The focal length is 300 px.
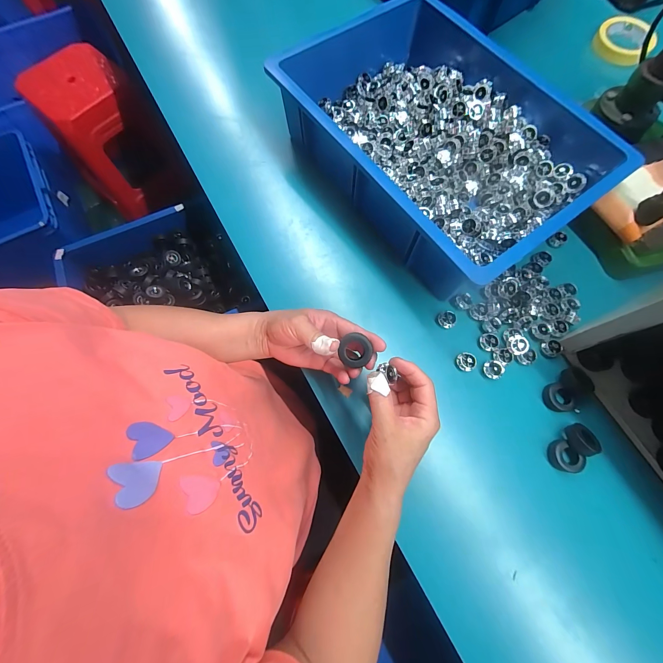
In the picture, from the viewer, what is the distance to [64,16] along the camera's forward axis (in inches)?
62.01

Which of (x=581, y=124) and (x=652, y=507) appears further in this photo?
(x=581, y=124)

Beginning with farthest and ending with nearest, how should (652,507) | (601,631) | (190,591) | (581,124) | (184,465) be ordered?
(581,124) → (652,507) → (601,631) → (184,465) → (190,591)

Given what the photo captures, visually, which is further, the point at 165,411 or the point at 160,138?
the point at 160,138

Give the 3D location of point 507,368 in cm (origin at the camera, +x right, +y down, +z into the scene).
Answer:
(24.6, 5.1, 41.5)

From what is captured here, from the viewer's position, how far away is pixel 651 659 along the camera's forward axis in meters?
0.327

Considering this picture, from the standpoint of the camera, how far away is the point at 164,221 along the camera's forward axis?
0.692 metres

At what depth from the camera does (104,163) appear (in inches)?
44.83

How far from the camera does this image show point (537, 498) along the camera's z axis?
0.371m

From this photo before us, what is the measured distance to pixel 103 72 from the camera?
104.0cm

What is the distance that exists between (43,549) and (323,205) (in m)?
0.482

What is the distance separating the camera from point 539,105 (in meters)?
0.453

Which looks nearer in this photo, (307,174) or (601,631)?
(601,631)

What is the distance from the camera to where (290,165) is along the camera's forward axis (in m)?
0.529

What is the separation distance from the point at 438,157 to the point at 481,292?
219 mm

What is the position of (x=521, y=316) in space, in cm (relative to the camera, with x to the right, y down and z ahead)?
(27.2, -2.1, 42.5)

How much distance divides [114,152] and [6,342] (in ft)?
5.403

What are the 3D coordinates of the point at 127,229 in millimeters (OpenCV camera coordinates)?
(-468, -234, 681)

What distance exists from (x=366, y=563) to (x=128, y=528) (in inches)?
8.59

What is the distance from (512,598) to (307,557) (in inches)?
10.14

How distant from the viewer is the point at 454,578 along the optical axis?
13.31 inches

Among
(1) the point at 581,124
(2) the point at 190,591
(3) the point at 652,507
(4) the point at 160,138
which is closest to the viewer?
(2) the point at 190,591

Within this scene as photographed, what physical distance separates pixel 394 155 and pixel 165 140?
1289 mm
